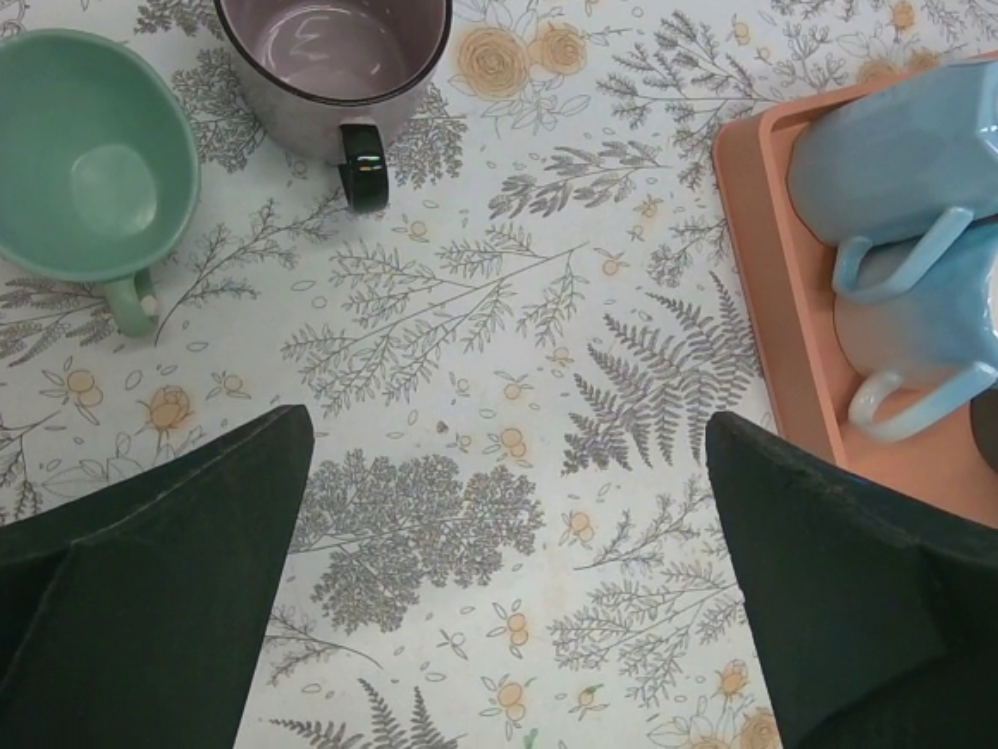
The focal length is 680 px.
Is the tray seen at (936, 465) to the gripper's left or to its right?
Right
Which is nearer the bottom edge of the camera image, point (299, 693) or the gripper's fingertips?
Point (299, 693)
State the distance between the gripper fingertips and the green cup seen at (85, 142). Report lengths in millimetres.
259 millimetres
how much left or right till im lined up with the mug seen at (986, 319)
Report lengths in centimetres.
Right by 22 centimetres
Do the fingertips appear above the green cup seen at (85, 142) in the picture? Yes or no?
No
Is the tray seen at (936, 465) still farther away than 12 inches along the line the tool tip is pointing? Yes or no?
No
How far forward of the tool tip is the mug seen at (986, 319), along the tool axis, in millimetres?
128 millimetres
